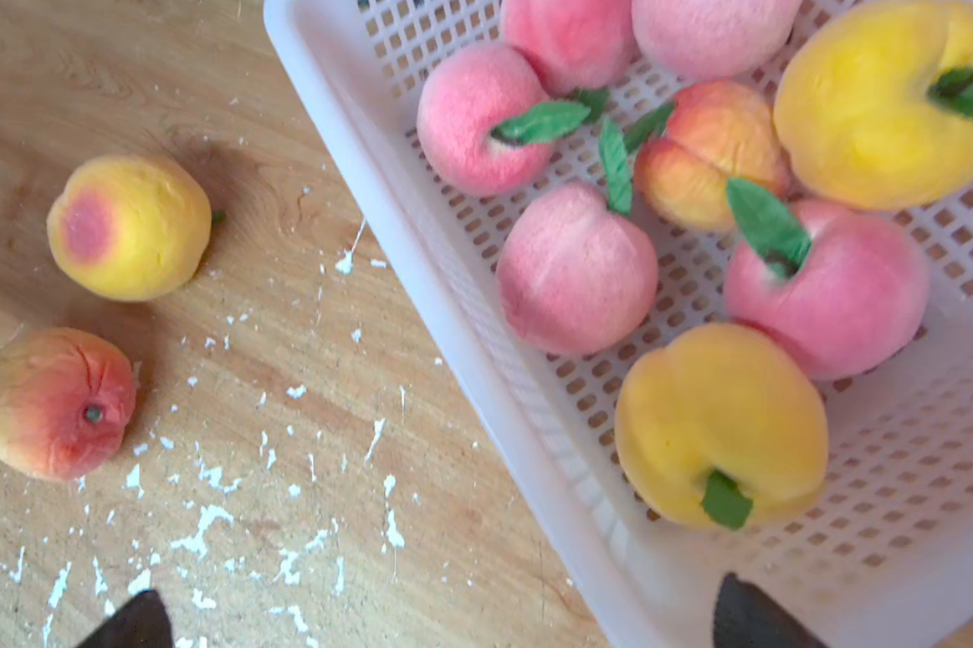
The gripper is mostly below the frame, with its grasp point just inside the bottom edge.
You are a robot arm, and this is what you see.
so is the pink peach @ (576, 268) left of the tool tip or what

No

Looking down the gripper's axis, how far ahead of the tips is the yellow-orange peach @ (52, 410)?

About 6.1 in

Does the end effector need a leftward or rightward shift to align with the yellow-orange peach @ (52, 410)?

Left

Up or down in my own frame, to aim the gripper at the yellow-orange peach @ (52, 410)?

Down

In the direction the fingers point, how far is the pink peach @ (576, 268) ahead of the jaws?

About 6.4 in

